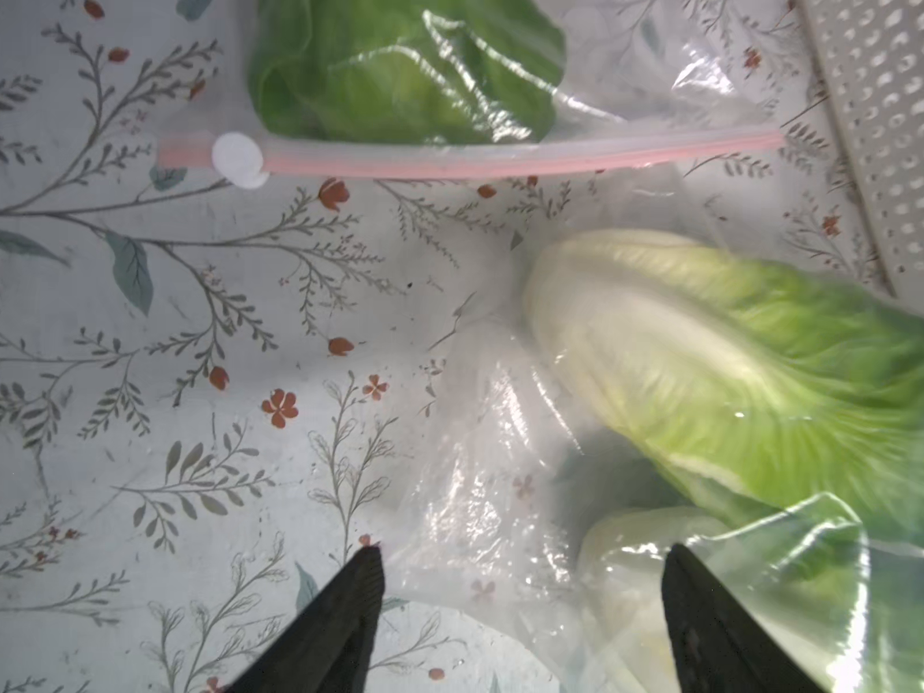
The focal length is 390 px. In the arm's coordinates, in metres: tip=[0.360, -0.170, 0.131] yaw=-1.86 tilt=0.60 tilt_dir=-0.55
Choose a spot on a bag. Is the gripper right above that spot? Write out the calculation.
Bag: pixel (453, 90)
Spot straight below the gripper: (484, 473)
Gap right in the picture ≈ -0.018 m
Gap up in the picture ≈ 0.143 m
Picture right, in the arm's axes = (cos(yaw), sin(yaw)) = (cos(-1.86), sin(-1.86)) = (-0.285, -0.958)
Picture up, in the arm's axes = (-sin(yaw), cos(yaw)) = (0.958, -0.285)
Move = gap right × picture right + gap up × picture up = -0.018 × (-0.285, -0.958) + 0.143 × (0.958, -0.285) = (0.142, -0.024) m
Target = tip + move = (0.360, -0.170) + (0.142, -0.024) = (0.502, -0.194) m
Length of the move = √(0.142² + (-0.024)²) = 0.144 m
Lined up (within 0.02 m)? 0.144 ≥ 0.02, so no
